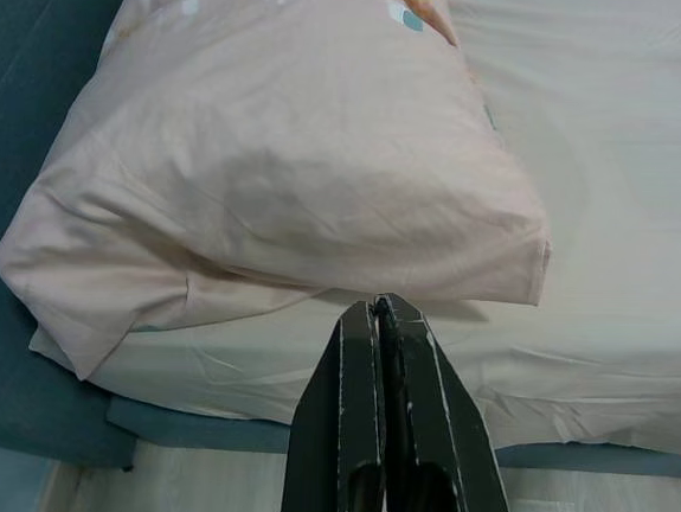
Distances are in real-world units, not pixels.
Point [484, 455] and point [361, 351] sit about 0.026m from each other.
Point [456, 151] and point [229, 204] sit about 0.159m from each other.
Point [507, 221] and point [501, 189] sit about 0.022m from each other.
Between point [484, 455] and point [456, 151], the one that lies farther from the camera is point [456, 151].
